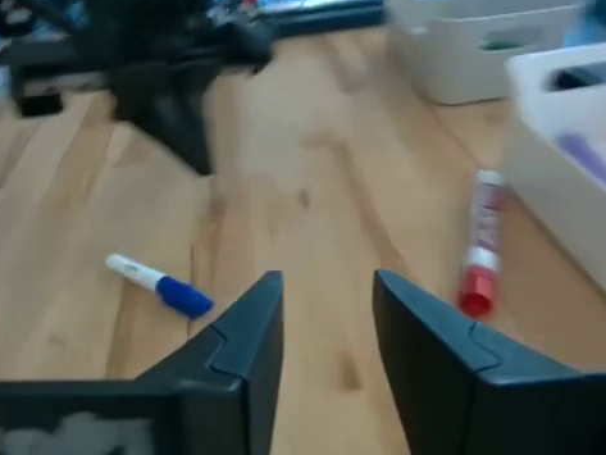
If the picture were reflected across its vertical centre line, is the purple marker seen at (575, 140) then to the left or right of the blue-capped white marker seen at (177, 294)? left
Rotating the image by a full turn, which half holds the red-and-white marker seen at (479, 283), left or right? right
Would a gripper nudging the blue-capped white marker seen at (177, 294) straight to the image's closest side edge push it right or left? left
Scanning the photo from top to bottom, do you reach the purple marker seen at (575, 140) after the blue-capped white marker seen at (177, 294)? no
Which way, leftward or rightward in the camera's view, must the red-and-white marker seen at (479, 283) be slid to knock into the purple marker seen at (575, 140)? rightward
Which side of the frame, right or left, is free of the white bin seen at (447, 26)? left
